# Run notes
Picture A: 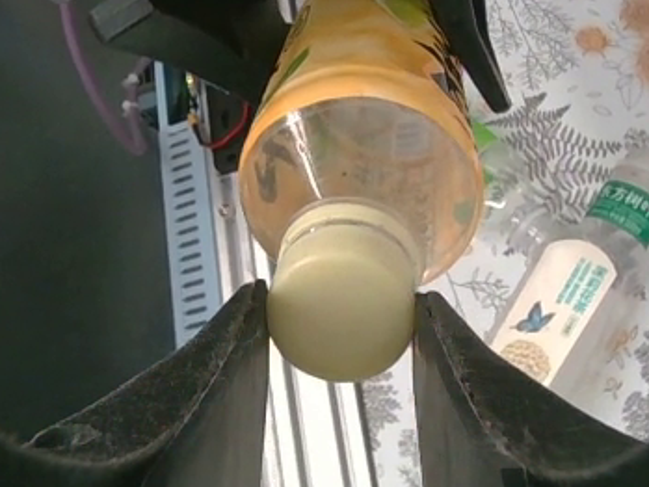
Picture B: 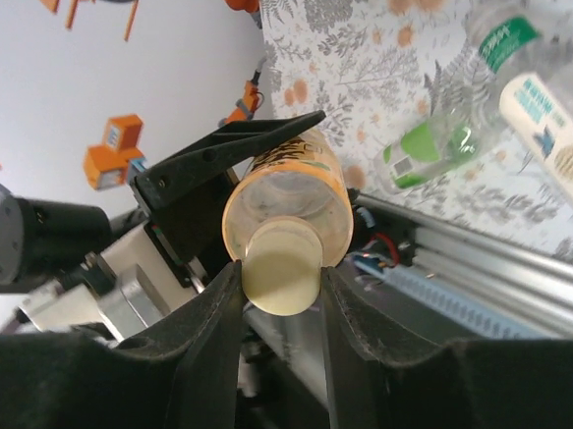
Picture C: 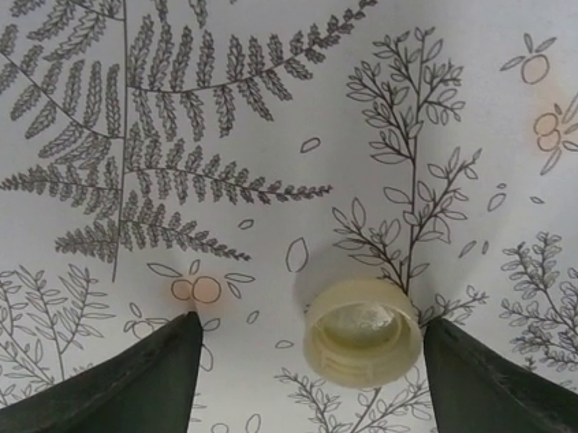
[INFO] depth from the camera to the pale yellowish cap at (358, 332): 146 mm.
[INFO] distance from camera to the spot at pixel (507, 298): 139 mm.
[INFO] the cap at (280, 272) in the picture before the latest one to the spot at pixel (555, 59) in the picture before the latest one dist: 298 mm.
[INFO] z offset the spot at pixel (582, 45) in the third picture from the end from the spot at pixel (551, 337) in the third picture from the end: 104 mm.
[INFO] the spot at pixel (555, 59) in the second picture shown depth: 298 mm.
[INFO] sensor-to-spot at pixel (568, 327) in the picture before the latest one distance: 374 mm.
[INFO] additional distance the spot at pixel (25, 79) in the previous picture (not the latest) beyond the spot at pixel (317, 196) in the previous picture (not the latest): 411 mm.
